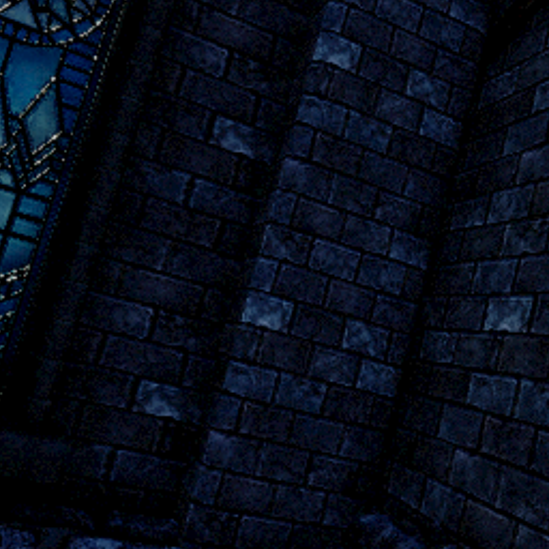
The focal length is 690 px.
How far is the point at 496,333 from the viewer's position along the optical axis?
129 inches

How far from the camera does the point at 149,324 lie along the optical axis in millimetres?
3721

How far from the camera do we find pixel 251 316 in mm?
3599

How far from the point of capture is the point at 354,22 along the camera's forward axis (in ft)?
12.5

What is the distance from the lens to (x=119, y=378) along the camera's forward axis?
12.0 feet

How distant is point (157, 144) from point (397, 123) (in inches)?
53.0

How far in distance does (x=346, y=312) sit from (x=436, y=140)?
114 cm

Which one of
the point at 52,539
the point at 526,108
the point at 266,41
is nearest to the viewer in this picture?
the point at 52,539

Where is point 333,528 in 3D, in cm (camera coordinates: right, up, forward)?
(33, -137, 367)

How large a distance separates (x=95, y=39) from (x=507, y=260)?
8.52 ft

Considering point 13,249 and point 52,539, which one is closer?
point 52,539

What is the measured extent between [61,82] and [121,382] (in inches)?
67.2

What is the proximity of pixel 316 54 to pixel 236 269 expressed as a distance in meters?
1.26

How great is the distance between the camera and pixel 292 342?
3.64 metres

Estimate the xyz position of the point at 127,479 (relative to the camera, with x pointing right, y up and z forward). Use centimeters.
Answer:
(-76, -108, 366)

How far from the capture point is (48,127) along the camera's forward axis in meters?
3.90

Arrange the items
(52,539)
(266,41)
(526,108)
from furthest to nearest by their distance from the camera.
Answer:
(266,41)
(526,108)
(52,539)

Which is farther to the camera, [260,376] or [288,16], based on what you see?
[288,16]

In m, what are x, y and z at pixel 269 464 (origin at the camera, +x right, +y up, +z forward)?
(-0.02, -0.99, 3.58)

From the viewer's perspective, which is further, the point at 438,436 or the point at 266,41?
the point at 266,41

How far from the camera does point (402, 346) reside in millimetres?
3823

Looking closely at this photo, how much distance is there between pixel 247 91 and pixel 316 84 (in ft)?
1.38

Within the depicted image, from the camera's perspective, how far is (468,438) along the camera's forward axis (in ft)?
10.7
